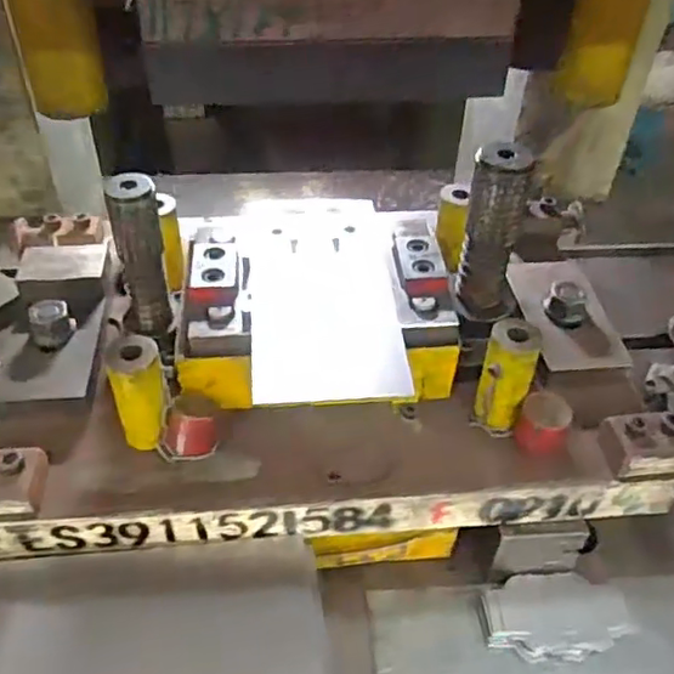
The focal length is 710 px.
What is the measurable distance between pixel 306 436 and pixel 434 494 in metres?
0.11

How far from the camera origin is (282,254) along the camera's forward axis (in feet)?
2.12

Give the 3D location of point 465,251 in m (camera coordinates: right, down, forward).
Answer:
(0.114, -0.076, 0.631)

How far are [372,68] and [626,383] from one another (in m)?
0.40

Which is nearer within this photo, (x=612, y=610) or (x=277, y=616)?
(x=277, y=616)

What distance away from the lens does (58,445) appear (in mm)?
606

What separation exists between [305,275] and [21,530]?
307 millimetres

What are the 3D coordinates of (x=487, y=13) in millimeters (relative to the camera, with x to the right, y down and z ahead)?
(89, -190, 411)

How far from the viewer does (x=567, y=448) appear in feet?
1.98

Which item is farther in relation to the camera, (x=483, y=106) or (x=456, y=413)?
(x=483, y=106)

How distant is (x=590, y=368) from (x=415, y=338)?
0.20 meters

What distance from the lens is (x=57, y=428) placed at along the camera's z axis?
2.001ft

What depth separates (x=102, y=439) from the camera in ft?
1.96

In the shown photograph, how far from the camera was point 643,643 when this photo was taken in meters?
0.63

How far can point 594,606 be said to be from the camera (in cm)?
63.6

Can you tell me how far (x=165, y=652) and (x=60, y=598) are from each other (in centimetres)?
9.2

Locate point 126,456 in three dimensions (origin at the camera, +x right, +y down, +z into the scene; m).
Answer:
(-0.174, 0.098, 0.592)

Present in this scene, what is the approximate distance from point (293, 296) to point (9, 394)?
260mm

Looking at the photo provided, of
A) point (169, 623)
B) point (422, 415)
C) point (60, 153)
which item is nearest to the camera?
point (169, 623)

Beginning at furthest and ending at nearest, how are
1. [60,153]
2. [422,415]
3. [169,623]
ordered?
[60,153] > [422,415] > [169,623]

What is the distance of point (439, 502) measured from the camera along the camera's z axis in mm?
586

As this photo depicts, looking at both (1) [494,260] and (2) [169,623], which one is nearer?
(2) [169,623]

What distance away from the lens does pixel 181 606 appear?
1.874 ft
